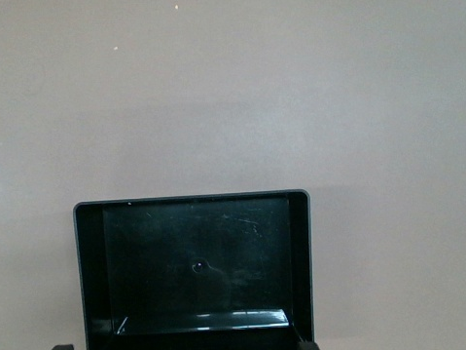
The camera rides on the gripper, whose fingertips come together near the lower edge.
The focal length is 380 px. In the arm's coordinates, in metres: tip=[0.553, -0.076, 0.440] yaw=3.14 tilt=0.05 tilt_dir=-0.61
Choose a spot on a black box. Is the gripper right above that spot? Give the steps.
Black box: pixel (190, 346)
Spot straight below the gripper: (214, 225)
Gap right in the picture ≈ -0.037 m
Gap up in the picture ≈ -0.174 m
Picture right, in the arm's axes = (cos(yaw), sin(yaw)) = (cos(3.14), sin(3.14)) = (-1.000, 0.002)
Picture up, in the arm's axes = (-sin(yaw), cos(yaw)) = (-0.002, -1.000)
Move = gap right · picture right + gap up · picture up = -0.037 · (-1.000, 0.002) + (-0.174) · (-0.002, -1.000) = (0.037, 0.174) m
New position = tip + move = (0.553, -0.076) + (0.037, 0.174) = (0.590, 0.098) m
Distance to move = √(0.037² + 0.174²) = 0.178 m
Lined up (within 0.02 m)? 0.178 ≥ 0.02, so no
